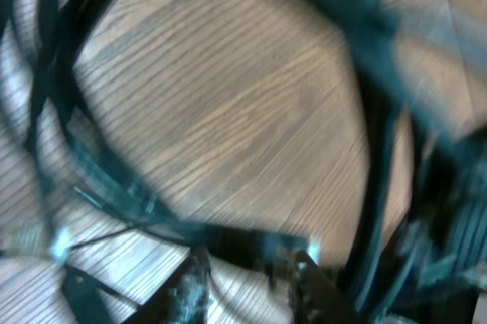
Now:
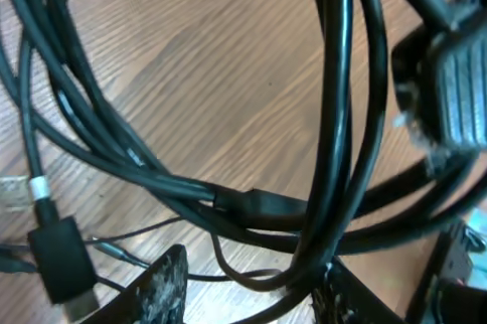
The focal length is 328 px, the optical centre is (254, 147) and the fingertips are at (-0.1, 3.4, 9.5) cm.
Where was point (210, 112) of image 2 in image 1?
[214, 70]
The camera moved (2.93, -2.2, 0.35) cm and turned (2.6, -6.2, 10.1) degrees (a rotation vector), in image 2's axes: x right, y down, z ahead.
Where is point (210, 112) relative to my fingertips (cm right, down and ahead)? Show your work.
Same point in image 1: (214, 70)
Lens distortion: small
Corrected for the turn = (214, 70) rotated by (-2.6, 6.2, -10.1) degrees = (238, 91)
Disparity in x = 238 − 210 = 28 px
Pixels from centre = 238 − 254 = -16 px
Depth = (focal length × move right − pixels from centre × move ahead) ÷ disparity = (328 × 2.93 − (-16) × 0.35) ÷ 28 = (961.04 − (-5.6)) ÷ 28 = 966.64 ÷ 28 = 34.5 cm
Right of the camera = (x − centre x) × depth ÷ focal length = (210 − 254) × 34.5 ÷ 328 = -4.6 cm
Down from the camera = (y − centre y) × depth ÷ focal length = (112 − 147) × 34.5 ÷ 328 = -3.7 cm
From the fingertips = (right, down, depth) − fingertips = (-4.6, -3.7, 34.5) − (-0.1, 3.4, 9.5) = (-4.5, -7.1, 25.0) cm
If I closed now, would that point be between the fingertips? no
